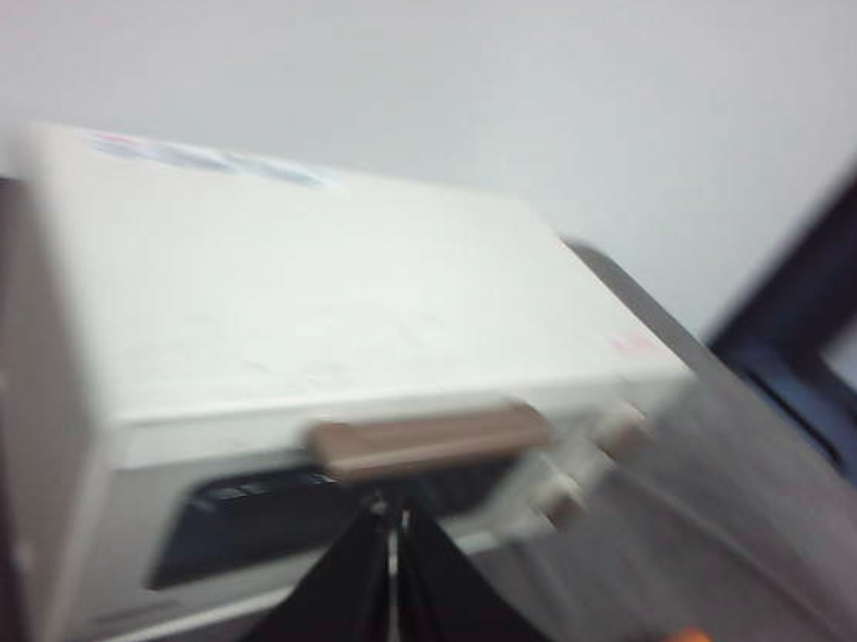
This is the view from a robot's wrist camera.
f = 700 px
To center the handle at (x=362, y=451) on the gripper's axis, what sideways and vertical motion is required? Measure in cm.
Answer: 1.4 cm to the left, 7.0 cm down.
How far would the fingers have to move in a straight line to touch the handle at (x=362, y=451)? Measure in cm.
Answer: Approximately 16.7 cm.
